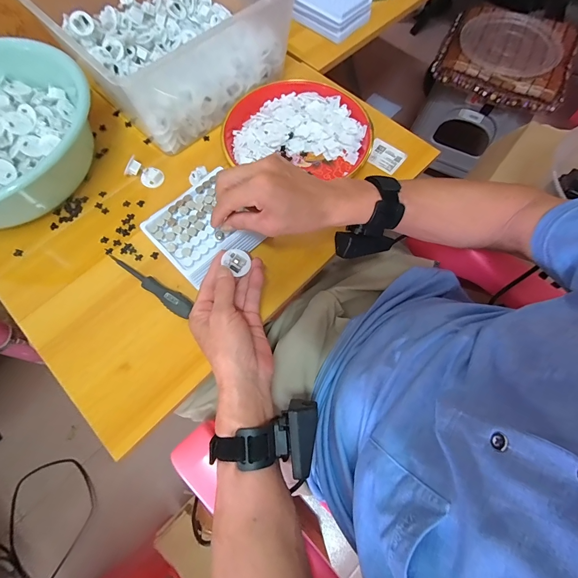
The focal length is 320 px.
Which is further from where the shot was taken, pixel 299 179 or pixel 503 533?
pixel 299 179

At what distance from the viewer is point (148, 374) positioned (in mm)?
383

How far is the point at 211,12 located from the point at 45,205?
16.38 inches

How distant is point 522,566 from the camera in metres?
0.16

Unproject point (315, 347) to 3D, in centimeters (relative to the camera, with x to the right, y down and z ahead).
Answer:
(3.3, 7.2, 39.8)

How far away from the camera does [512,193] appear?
0.36m

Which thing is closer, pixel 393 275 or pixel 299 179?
pixel 299 179

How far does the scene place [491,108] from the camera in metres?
0.81

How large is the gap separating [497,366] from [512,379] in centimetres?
2.1

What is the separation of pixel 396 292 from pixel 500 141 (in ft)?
1.66

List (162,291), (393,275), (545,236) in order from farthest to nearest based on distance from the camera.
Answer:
(393,275), (162,291), (545,236)

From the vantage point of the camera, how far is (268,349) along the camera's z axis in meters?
0.35

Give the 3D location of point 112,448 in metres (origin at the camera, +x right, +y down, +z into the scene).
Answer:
(-0.190, 0.172, 0.348)

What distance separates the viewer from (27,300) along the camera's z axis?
407mm

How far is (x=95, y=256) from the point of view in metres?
0.43

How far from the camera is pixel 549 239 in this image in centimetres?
30.3

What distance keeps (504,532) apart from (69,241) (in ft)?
1.75

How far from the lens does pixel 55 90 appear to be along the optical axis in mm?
470

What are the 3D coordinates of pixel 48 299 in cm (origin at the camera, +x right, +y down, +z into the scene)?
(-30.3, 1.3, 40.6)

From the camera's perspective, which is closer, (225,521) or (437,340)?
(225,521)

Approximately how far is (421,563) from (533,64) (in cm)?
100.6

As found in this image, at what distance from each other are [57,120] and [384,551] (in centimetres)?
63.9

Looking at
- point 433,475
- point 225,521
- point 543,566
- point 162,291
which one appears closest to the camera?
point 543,566
